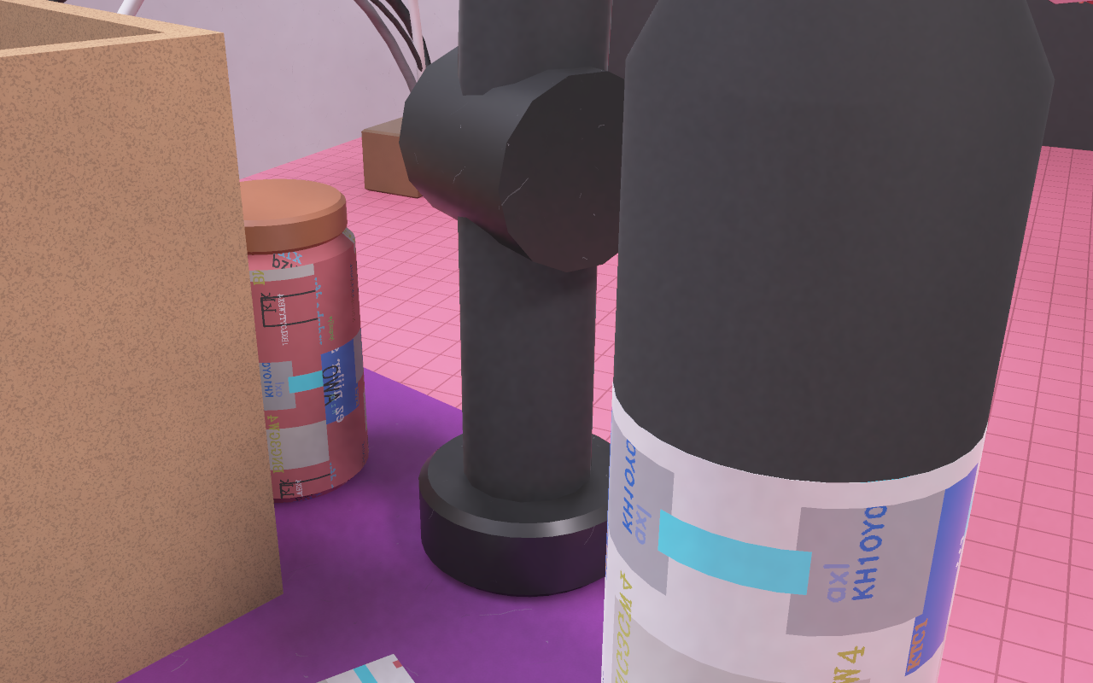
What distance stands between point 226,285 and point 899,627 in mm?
247

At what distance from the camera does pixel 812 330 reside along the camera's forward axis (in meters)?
0.210

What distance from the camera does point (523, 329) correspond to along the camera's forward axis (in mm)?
407

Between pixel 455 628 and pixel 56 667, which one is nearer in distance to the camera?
pixel 56 667

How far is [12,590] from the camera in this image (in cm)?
34.8

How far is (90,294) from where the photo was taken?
0.340 m

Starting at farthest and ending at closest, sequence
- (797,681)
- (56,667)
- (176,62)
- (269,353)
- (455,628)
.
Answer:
(269,353)
(455,628)
(56,667)
(176,62)
(797,681)

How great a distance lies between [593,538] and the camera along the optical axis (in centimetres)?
43.1

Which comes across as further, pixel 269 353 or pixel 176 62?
pixel 269 353

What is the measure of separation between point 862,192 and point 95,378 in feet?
0.842

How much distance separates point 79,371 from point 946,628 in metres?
0.266

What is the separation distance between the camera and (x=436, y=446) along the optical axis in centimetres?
55.0

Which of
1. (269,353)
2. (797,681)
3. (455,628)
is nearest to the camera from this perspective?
(797,681)

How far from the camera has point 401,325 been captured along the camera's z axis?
695mm

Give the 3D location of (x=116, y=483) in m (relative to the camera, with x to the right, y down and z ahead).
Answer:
(-0.145, 0.048, 0.366)

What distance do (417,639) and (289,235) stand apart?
17.2cm

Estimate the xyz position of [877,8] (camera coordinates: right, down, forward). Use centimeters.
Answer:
(5.9, -5.9, 19.3)

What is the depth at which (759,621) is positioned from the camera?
23.9 centimetres

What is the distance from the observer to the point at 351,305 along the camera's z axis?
0.483 metres

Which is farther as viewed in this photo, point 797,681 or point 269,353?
point 269,353

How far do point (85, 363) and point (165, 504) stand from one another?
0.064 meters

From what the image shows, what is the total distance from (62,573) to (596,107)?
0.780ft

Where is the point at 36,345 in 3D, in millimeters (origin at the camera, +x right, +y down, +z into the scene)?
(-156, 1, 332)
